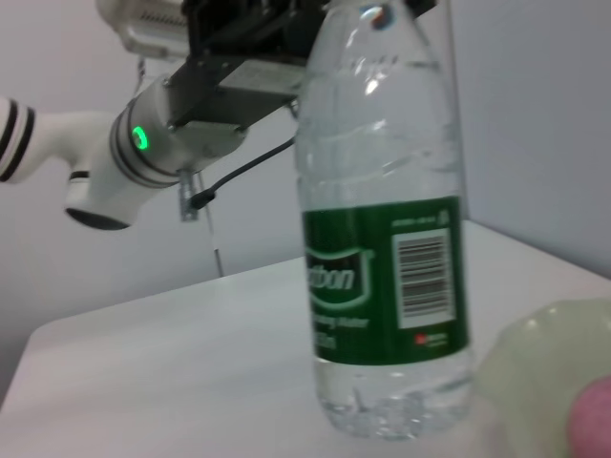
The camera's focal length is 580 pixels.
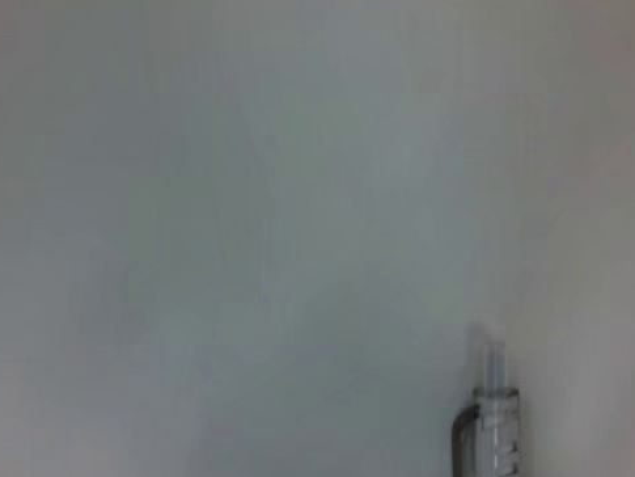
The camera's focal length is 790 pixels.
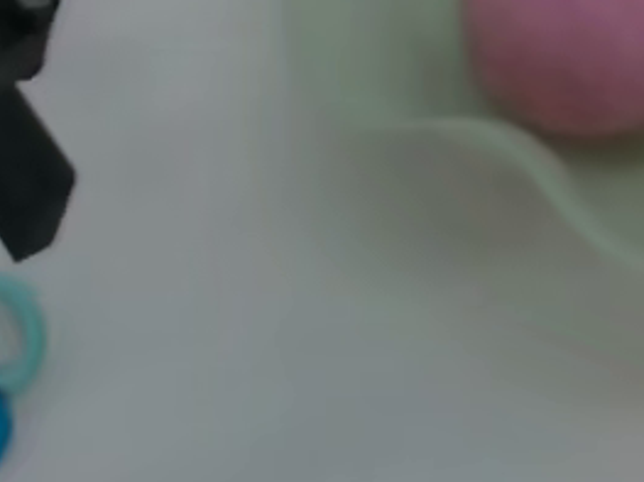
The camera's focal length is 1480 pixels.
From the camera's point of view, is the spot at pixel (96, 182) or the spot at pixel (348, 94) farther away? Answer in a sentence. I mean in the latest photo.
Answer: The spot at pixel (96, 182) lies farther out.
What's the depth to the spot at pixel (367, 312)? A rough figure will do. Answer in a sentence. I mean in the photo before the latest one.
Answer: I'd say 198 millimetres.
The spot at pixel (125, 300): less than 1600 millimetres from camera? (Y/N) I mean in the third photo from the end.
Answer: Y
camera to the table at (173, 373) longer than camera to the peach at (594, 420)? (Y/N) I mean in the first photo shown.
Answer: Y
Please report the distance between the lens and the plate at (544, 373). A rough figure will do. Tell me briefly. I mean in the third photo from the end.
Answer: Around 411 millimetres.
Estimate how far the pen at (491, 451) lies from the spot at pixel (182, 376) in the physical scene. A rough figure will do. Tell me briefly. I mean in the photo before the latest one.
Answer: About 77 millimetres.
